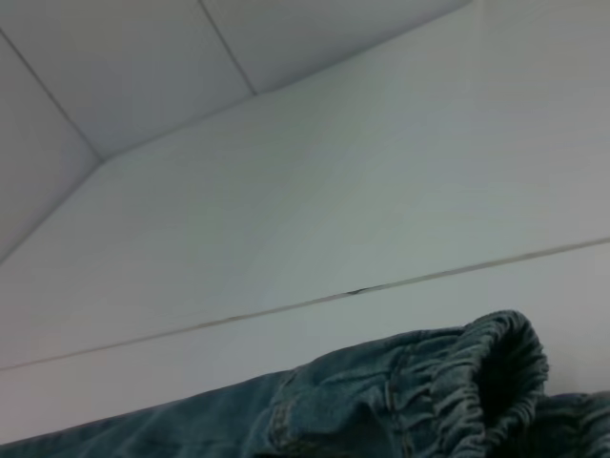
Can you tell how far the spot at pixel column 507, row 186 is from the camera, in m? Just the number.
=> 0.424
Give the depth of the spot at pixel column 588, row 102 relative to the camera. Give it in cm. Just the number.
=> 46.5
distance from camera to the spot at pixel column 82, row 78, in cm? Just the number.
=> 103.7
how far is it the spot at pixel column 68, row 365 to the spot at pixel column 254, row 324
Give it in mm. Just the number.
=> 215
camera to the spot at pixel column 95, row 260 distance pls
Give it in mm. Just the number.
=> 743
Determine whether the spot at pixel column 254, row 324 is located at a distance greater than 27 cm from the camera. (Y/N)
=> Y
